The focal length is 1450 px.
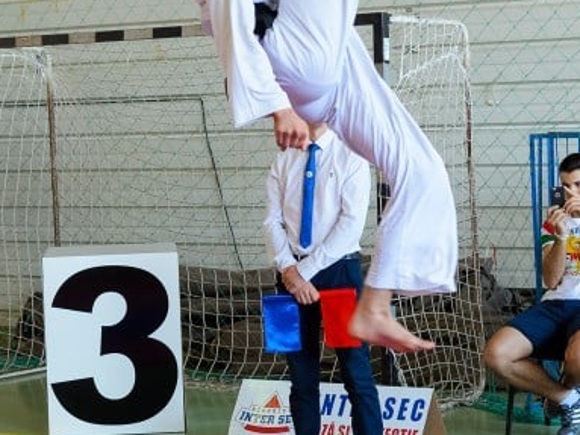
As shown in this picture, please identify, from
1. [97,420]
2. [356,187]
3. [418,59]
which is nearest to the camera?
[356,187]

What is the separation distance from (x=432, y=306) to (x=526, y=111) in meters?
1.42

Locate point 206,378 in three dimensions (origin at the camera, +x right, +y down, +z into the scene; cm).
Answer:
(-54, 103, 935)

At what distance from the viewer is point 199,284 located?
9.81 meters

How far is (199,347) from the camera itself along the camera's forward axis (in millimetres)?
9639

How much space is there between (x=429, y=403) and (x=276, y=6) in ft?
10.9

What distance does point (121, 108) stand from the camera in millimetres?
10710

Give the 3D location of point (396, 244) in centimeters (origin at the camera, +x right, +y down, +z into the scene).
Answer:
(31, 8, 436)

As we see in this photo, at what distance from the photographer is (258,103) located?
399 cm

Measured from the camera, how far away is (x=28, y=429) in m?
8.02

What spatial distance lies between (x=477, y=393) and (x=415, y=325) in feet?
1.98

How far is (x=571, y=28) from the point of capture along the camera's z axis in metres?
9.04

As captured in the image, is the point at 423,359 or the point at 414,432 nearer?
the point at 414,432

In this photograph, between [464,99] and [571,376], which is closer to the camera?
[571,376]

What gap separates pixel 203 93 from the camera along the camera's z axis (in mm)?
10337

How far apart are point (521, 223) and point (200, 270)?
2.17 metres

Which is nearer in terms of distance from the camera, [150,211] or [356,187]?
[356,187]

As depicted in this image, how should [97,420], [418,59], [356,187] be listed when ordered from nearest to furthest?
[356,187] < [97,420] < [418,59]

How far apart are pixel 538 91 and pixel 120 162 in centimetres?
325

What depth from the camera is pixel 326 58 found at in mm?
4148

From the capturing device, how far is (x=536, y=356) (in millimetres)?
7262

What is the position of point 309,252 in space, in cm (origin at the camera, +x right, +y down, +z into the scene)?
(9, 15, 644)

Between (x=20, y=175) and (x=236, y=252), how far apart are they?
79.9 inches
